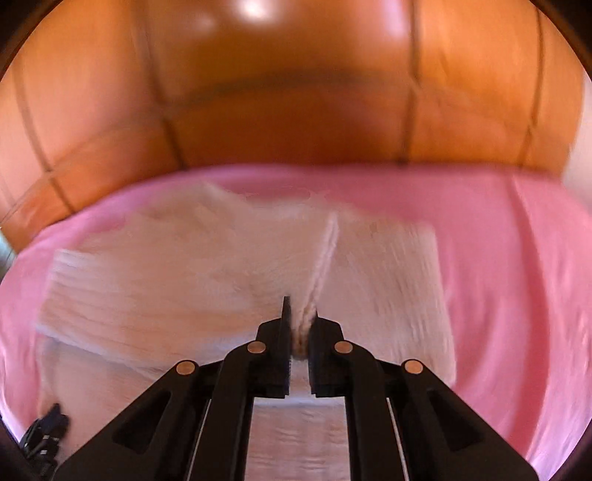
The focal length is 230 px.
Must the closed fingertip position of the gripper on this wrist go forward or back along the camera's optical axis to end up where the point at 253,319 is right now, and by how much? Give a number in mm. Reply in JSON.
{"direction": "forward", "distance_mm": 28}

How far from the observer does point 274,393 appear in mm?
68

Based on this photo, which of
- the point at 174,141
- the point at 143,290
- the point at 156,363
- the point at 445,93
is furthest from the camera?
the point at 174,141

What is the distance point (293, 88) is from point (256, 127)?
84mm

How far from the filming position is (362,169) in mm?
325

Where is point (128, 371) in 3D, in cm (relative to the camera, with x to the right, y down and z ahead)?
(-14.7, 11.0, 14.1)

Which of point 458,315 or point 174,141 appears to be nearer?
point 458,315

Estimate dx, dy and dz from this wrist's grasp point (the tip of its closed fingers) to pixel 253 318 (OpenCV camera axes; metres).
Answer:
(-0.031, 0.014, 0.028)

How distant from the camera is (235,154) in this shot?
0.346 metres

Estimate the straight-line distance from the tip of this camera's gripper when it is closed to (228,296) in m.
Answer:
0.065

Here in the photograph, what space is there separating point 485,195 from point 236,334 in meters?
0.381

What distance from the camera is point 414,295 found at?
0.164 m

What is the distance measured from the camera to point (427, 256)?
185 millimetres

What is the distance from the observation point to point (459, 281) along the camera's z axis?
0.177 metres

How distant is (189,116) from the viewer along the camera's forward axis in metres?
0.288

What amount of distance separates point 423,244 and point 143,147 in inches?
17.59

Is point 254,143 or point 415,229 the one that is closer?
point 415,229

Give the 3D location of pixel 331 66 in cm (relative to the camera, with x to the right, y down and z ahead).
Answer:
(5.0, -24.5, 23.5)

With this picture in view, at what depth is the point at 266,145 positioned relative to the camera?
0.339m

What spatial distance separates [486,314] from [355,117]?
31.0 centimetres

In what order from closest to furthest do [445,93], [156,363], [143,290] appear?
[156,363]
[143,290]
[445,93]

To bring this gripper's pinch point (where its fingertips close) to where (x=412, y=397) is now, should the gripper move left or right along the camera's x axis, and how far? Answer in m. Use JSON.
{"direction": "right", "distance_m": 0.034}

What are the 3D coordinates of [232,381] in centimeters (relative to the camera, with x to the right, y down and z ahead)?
(-1.9, 4.2, 6.1)

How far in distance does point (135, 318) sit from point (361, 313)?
19.1 cm

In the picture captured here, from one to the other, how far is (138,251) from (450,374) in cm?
30.3

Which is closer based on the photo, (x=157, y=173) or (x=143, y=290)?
(x=143, y=290)

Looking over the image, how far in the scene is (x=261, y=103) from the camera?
0.284 meters
